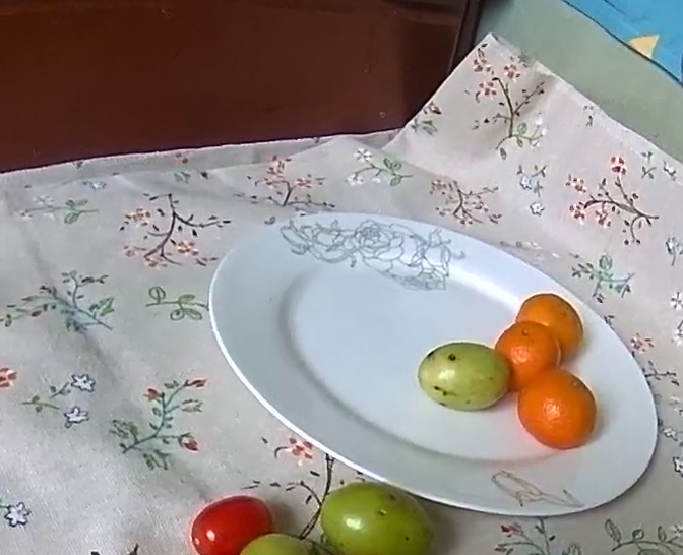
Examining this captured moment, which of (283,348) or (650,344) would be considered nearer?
(283,348)

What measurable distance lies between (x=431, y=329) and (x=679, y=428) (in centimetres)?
12.7

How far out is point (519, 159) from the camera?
0.487 meters

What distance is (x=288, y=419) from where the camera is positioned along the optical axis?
255 millimetres

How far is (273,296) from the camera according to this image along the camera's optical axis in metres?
0.329

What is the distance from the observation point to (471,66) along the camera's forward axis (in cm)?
46.3

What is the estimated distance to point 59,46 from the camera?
0.355 meters

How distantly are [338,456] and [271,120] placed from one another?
267mm

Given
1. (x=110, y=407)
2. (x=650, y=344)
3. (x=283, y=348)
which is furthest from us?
(x=650, y=344)

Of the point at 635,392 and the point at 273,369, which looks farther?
the point at 635,392

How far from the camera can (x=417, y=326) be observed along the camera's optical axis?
34.7 centimetres

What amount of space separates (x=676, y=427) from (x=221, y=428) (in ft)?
0.692

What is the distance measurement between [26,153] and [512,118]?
0.294 metres

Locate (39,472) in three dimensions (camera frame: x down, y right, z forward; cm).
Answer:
(6.1, -9.8, 22.6)

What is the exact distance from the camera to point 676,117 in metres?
0.402

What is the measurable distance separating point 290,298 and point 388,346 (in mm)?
48

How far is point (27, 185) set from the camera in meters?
0.372

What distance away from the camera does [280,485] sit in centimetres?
24.8

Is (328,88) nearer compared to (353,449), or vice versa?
(353,449)

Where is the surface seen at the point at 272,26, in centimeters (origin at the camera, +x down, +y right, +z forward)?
(-14.5, -3.4, 42.0)

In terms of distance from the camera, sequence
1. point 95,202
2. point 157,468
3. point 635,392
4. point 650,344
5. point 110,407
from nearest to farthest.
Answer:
point 157,468
point 110,407
point 635,392
point 95,202
point 650,344

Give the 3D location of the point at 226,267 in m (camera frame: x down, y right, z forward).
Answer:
(-0.005, -0.050, 0.330)

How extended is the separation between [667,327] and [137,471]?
1.027 feet
